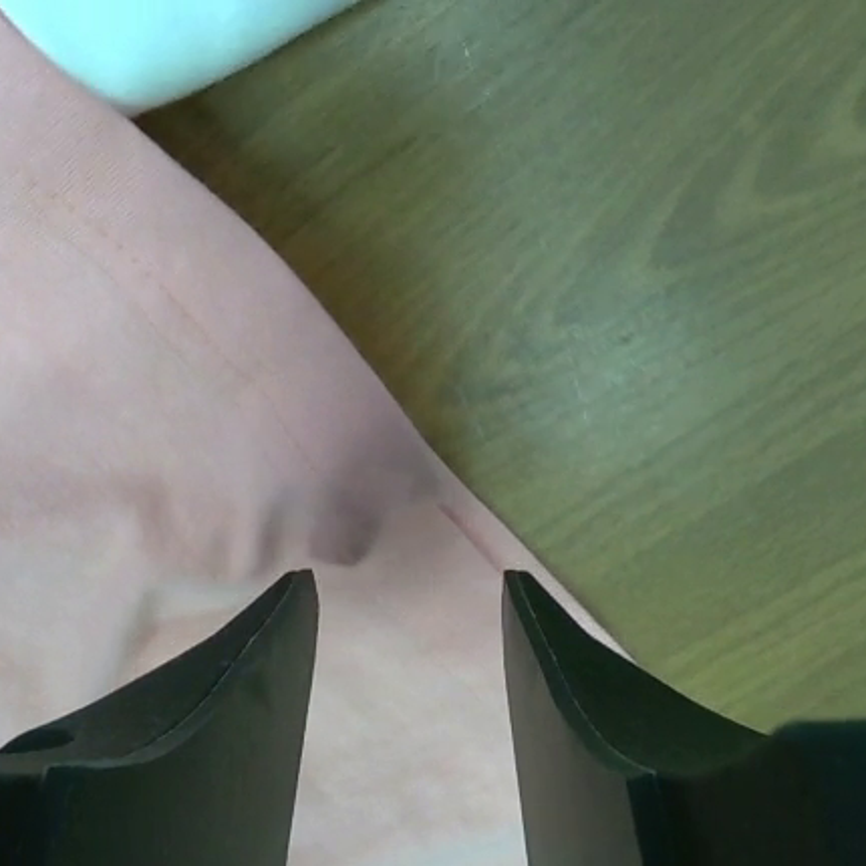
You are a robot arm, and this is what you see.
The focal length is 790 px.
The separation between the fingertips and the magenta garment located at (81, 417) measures eight centimetres.
